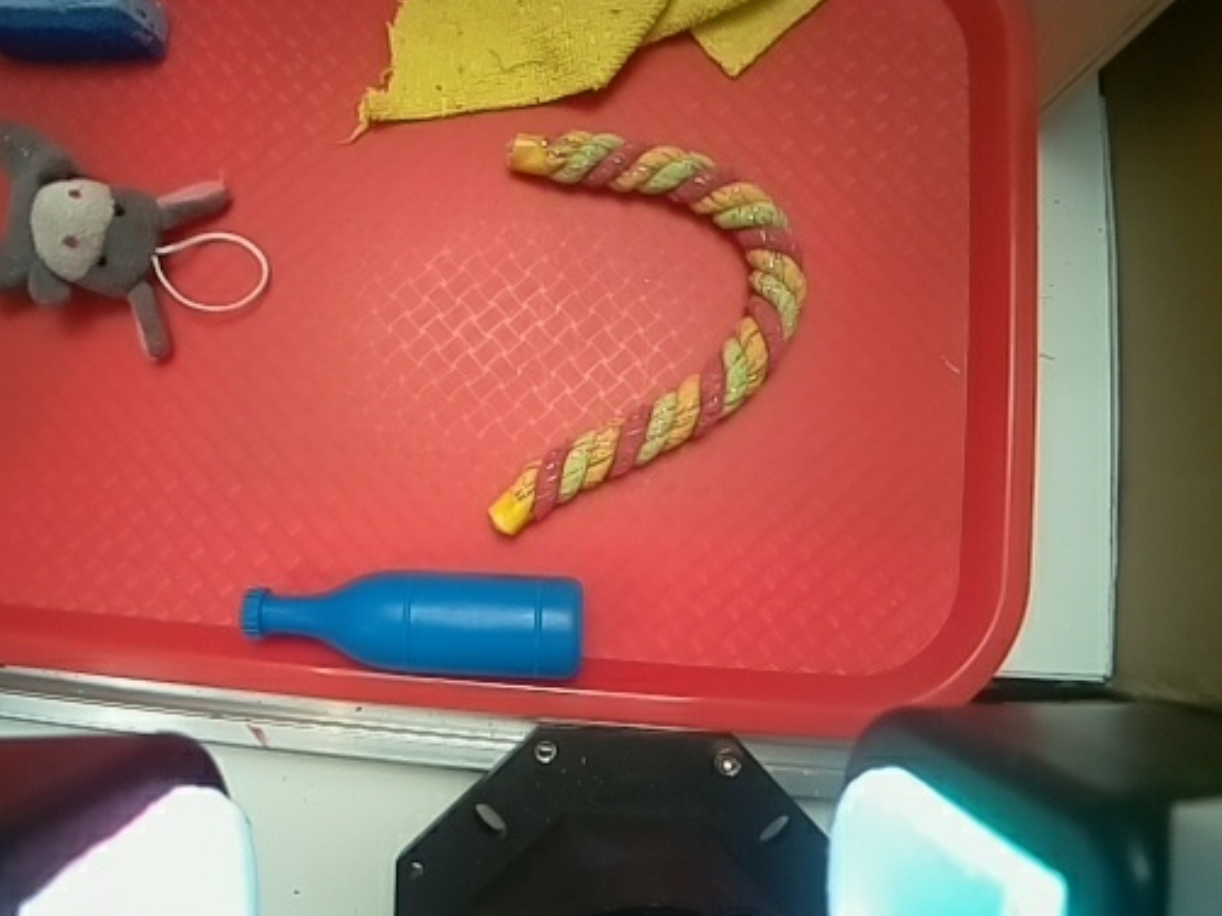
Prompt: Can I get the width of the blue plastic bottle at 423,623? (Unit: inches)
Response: 1.2 in

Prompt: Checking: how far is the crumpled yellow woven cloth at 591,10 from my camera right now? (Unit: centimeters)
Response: 27.1 cm

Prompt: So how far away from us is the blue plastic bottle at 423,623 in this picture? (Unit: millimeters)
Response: 253 mm

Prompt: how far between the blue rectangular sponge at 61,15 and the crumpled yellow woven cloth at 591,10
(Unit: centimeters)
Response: 19.4 cm

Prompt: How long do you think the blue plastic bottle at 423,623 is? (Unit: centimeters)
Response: 11.2 cm

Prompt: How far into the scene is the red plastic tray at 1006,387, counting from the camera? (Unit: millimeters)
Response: 262 mm

